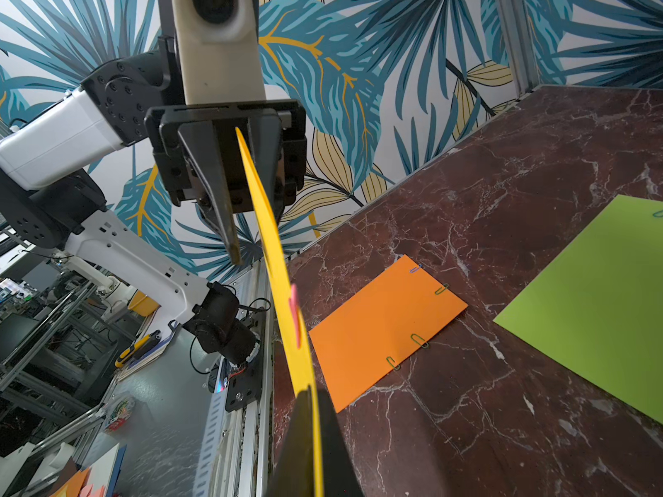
Q: What's farther from the viewpoint: the cluttered workroom near (6, 322) or point (16, 83)?
A: the cluttered workroom near (6, 322)
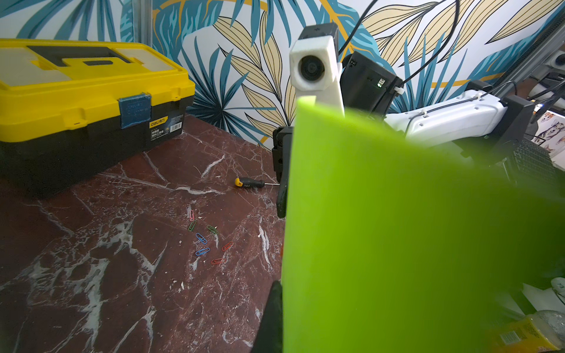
Q: What's farther from the viewpoint: the small screwdriver near (248, 182) or point (65, 165)?
A: the small screwdriver near (248, 182)
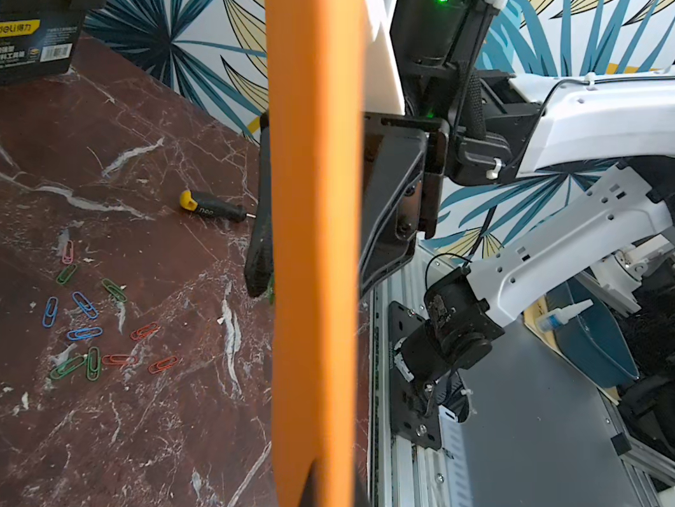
Q: What's farther from the viewpoint: point (499, 481) or point (32, 47)?
A: point (499, 481)
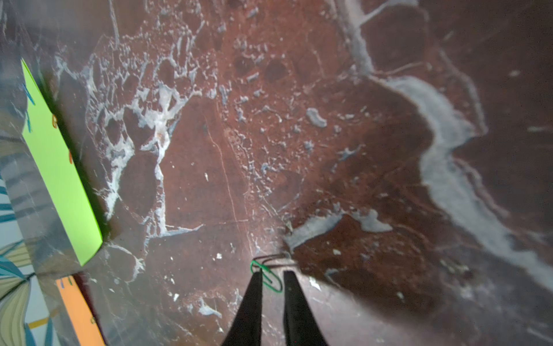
Q: What's farther from the viewpoint: point (159, 199) or the lime green sheet near (60, 173)?
A: the lime green sheet near (60, 173)
